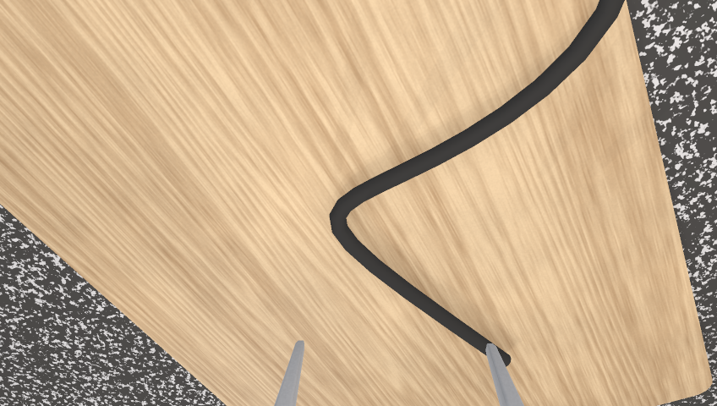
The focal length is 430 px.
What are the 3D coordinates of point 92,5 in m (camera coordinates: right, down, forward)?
(-0.078, -0.058, 0.126)

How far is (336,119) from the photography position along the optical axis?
14.1cm

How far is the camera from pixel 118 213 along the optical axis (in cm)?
16.3

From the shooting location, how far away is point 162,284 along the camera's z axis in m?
0.180

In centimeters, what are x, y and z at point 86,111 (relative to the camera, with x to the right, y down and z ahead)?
(-9.0, -3.1, 14.2)

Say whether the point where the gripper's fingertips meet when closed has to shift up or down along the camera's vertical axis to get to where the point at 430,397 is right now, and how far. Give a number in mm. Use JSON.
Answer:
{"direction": "down", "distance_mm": 47}

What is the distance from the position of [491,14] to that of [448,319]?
0.116 m

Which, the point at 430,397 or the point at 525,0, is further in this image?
the point at 430,397

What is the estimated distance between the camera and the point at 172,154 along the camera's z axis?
149 mm

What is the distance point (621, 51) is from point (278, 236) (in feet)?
0.425

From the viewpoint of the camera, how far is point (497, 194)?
6.06 inches

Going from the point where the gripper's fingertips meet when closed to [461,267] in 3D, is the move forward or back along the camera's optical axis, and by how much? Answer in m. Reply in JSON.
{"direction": "forward", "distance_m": 0.021}

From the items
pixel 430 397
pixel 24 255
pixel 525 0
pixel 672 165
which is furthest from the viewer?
pixel 430 397

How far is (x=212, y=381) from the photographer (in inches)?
8.35

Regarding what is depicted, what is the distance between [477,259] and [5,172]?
178 mm

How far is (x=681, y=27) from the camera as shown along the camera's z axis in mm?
125

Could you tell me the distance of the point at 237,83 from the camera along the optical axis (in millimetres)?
136

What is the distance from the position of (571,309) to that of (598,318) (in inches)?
0.51

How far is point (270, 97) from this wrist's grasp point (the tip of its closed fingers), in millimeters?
94

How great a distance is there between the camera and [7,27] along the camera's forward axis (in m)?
0.129

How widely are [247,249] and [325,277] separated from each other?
0.110ft

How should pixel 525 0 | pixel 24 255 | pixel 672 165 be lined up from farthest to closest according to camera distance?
pixel 24 255
pixel 672 165
pixel 525 0

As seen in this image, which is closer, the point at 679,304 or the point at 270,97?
the point at 270,97

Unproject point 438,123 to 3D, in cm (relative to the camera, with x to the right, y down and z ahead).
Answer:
(2.6, -2.6, 14.1)

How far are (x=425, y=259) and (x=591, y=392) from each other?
0.384ft

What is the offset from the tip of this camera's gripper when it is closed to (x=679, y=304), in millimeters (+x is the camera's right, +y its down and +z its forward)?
(121, -8, 28)

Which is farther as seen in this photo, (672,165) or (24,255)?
(24,255)
